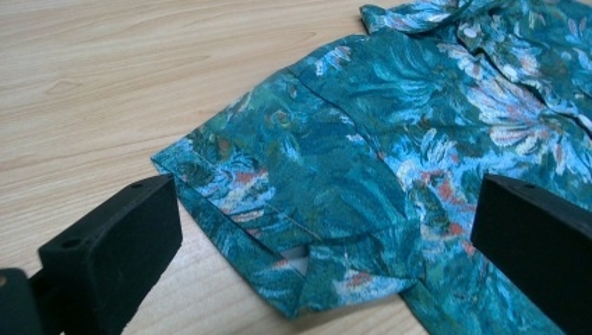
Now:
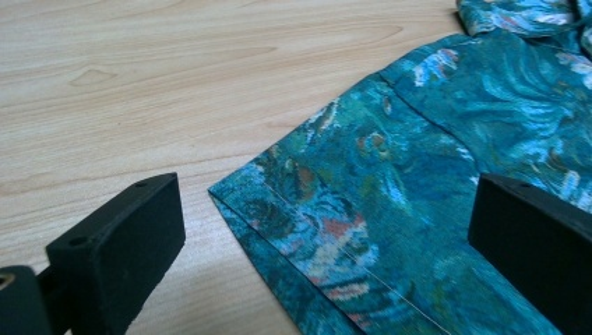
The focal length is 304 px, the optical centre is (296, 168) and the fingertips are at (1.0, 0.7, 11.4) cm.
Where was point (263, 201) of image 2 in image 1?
[191, 162]
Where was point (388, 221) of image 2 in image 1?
[285, 170]
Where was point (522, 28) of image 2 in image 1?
[409, 26]
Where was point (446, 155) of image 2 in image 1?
[331, 122]
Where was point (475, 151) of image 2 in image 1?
[355, 118]
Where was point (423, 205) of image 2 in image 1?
[313, 159]
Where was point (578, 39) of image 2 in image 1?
[455, 32]
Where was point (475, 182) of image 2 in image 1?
[350, 138]
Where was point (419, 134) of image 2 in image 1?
[315, 110]
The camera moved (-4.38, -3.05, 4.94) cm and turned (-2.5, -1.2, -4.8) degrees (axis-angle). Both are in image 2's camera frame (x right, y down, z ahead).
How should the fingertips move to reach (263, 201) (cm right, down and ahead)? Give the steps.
Same point in image 1: (191, 162)
Lens distortion: small
With the camera's turn undone = (191, 162) rotated by (2.5, 1.2, 4.8) degrees = (199, 140)
Shift in x = 199 − 263 = -64 px
Pixels from centre = 199 − 296 = -97 px
Depth = (focal length × move right − pixels from centre × move ahead) / shift = (304 × (-4.38) − (-97) × 4.94) / (-64) = (-1331.52 − (-479.18)) / (-64) = -852.34 / (-64) = 13.3 cm
Right of the camera = (x − centre x) × depth / focal length = (263 − 296) × 13.3 / 304 = -1.4 cm
Down from the camera = (y − centre y) × depth / focal length = (201 − 168) × 13.3 / 304 = 1.4 cm
From the fingertips = (right, down, depth) − fingertips = (-1.4, 1.4, 13.3) − (1.0, 0.7, 11.4) = (-2.4, 0.7, 1.9) cm
Between the fingers? no
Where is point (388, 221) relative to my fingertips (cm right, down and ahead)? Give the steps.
Same point in image 1: (285, 170)
Lens distortion: small
With the camera's turn undone = (285, 170) rotated by (2.5, 1.2, 4.8) degrees = (292, 156)
Shift in x = 292 − 388 = -96 px
Pixels from centre = 292 − 296 = -4 px
Depth = (focal length × move right − pixels from centre × move ahead) / shift = (304 × (-4.38) − (-4) × 4.94) / (-96) = (-1331.52 − (-19.76)) / (-96) = -1311.76 / (-96) = 13.7 cm
Right of the camera = (x − centre x) × depth / focal length = (388 − 296) × 13.7 / 304 = 4.1 cm
Down from the camera = (y − centre y) × depth / focal length = (221 − 168) × 13.7 / 304 = 2.4 cm
From the fingertips = (right, down, depth) − fingertips = (4.1, 2.4, 13.7) − (1.0, 0.7, 11.4) = (3.1, 1.7, 2.3) cm
Between the fingers? no
